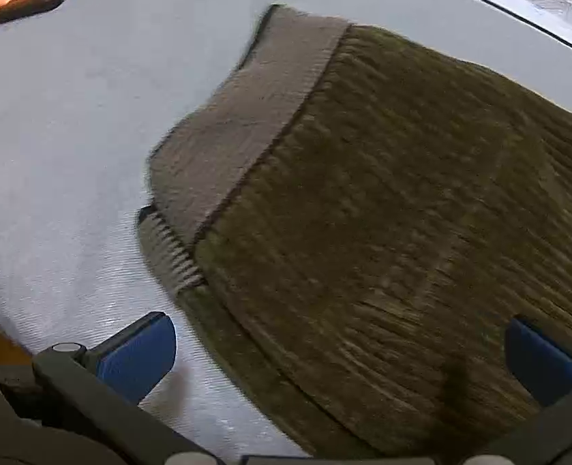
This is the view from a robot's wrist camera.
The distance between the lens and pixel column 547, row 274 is 21.4 centimetres.
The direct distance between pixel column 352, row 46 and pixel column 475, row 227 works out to 10.1 centimetres.
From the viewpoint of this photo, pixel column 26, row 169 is 26.9 centimetres away.
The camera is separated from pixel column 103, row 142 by 27.5 centimetres.
